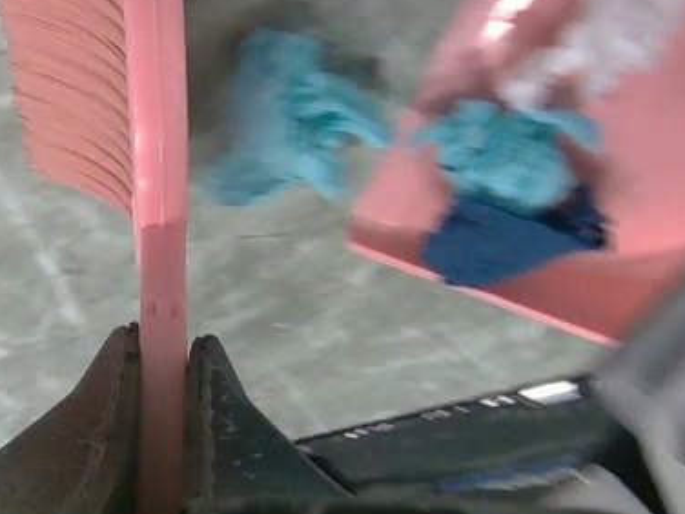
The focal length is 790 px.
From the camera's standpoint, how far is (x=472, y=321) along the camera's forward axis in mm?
311

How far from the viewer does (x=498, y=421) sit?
1.188 ft

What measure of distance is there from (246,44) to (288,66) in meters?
0.02

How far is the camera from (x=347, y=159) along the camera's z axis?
0.25 metres

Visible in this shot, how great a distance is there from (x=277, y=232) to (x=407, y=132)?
0.06 metres

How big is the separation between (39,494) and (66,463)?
11 mm

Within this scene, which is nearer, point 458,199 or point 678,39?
point 678,39

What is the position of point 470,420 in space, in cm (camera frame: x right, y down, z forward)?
(5.5, 7.2, 36.2)

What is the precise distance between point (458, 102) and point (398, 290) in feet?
0.28

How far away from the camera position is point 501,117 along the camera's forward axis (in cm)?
23.6

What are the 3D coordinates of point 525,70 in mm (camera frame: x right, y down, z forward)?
(49, -52, 229)

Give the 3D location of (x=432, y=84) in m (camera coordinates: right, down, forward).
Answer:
(0.025, -0.049, 0.231)

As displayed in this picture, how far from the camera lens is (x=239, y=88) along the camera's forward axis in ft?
0.74

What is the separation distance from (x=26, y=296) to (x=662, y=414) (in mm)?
239

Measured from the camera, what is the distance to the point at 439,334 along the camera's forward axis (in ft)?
1.04

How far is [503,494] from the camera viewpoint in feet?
1.33

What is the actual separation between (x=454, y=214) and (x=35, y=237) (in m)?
0.15

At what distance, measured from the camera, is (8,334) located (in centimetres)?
31.5

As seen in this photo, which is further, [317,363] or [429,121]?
[317,363]

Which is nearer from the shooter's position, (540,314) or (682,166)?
(682,166)

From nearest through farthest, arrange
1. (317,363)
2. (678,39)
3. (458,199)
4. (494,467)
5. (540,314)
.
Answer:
(678,39)
(458,199)
(540,314)
(317,363)
(494,467)

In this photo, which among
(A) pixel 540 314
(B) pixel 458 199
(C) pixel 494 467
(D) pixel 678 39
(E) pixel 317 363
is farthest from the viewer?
(C) pixel 494 467

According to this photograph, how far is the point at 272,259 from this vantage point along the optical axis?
28.3 cm
